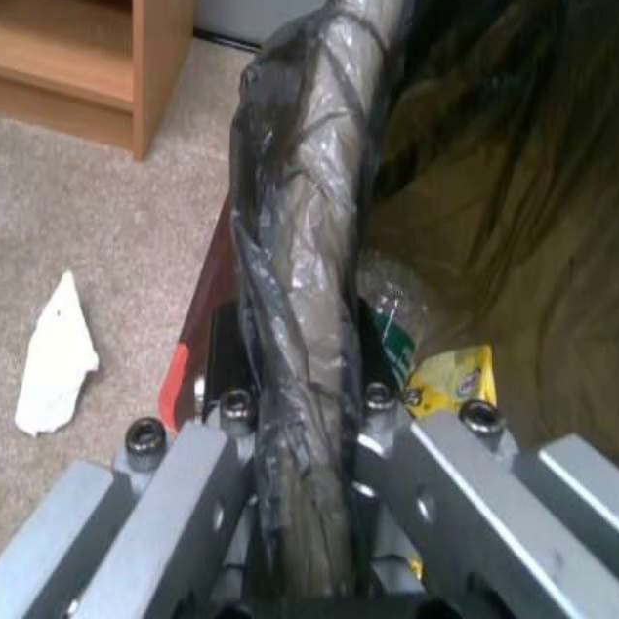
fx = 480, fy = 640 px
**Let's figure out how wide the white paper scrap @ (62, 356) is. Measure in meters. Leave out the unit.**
0.067

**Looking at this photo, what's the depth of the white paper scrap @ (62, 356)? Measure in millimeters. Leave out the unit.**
459

